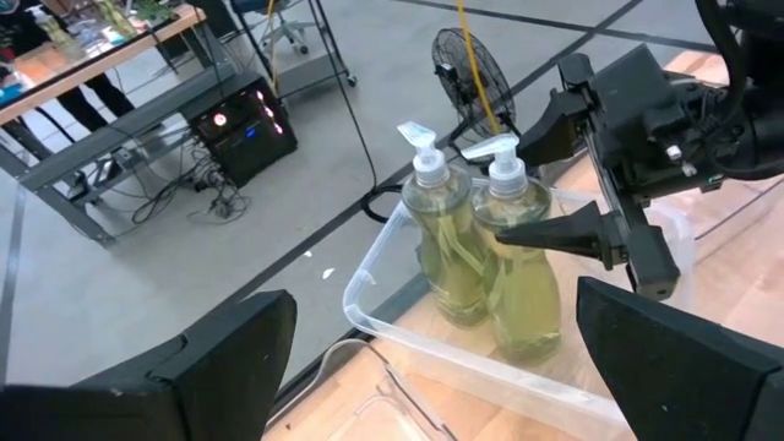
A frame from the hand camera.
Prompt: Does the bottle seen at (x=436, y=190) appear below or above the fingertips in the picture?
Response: Above

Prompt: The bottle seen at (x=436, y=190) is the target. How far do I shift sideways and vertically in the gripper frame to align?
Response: Right by 2.3 centimeters and down by 3.1 centimeters

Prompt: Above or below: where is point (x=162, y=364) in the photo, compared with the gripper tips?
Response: Below

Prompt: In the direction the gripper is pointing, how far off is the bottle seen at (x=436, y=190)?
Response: 22.4 centimeters

